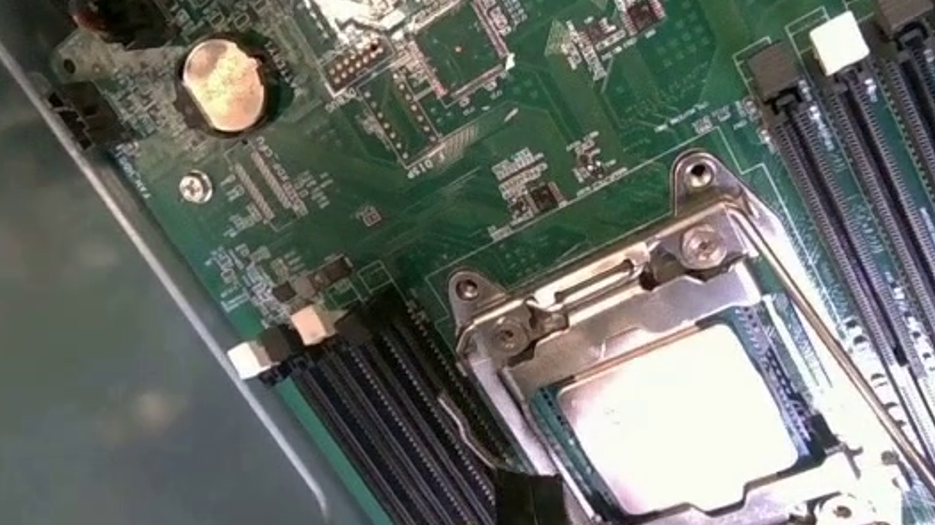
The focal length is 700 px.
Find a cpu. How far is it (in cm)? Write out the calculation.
Location: (679, 410)
Edge pixels: (600, 475), (759, 373)
Apparent size = √((759 − 600)² + (475 − 373)²) = 189 px
Physical size ≈ 4.3 cm
Depth = focal length × physical size / apparent size = 700 × 4.3 / 189 = 15.9 cm
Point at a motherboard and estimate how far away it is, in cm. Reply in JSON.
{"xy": [531, 173], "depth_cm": 15.0}
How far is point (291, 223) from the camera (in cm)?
16.8
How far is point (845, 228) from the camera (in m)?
0.137
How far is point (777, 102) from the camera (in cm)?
12.0
